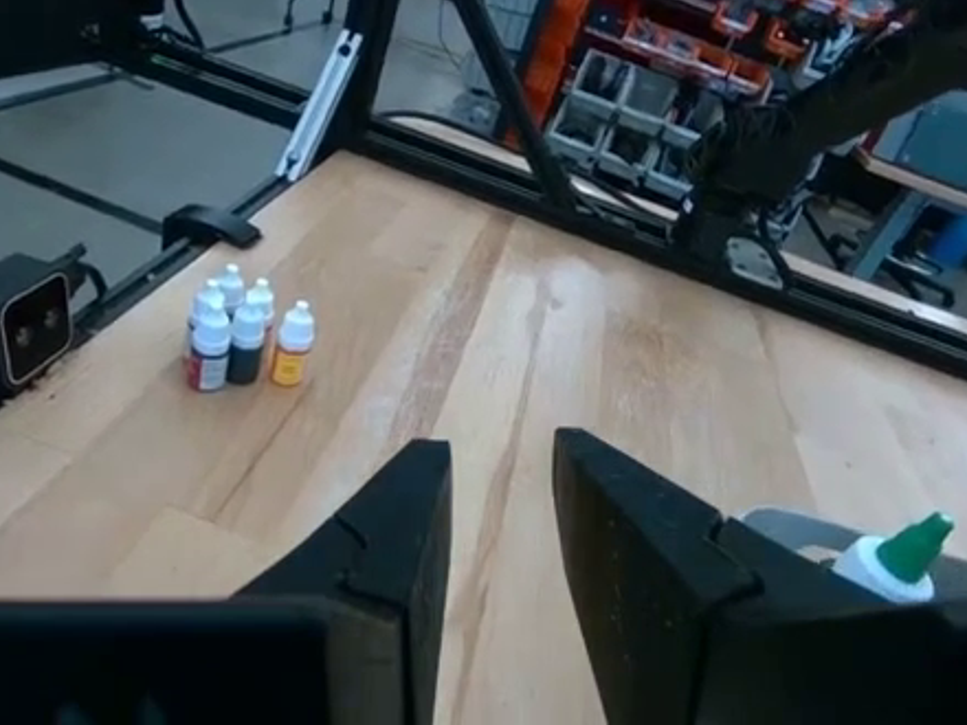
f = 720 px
Suppose the image is rotated 180 degrees. Which of the white-capped bottle at (295, 330) or the cap at (906, 552) would end up nearer the bottom edge?
the white-capped bottle
If the gripper traveled in a straight line from the camera to each object, which trip would be shorter, the white-capped bottle at (295, 330) or the cap at (906, 552)?
the cap
If the white-capped bottle at (295, 330) were pulled directly toward the cap at (906, 552), would it move to the left or right in the image?
right
A crop window starts centred on the image; to bring it closer to the white-capped bottle at (295, 330), should it slide left or right?
left
